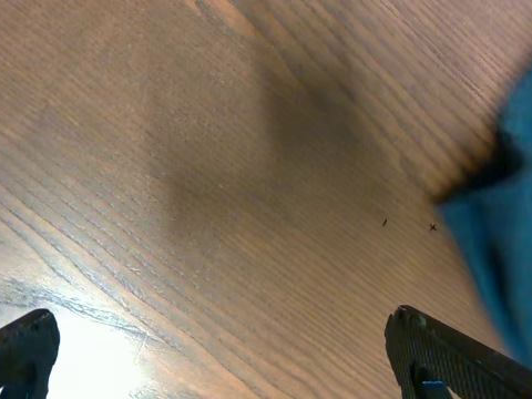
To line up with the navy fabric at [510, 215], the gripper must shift right.
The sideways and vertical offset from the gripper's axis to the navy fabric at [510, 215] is 216 millimetres to the right and 56 millimetres down.
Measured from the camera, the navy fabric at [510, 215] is 268 millimetres away.
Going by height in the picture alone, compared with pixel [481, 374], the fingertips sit higher.
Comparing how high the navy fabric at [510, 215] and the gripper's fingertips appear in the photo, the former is higher.
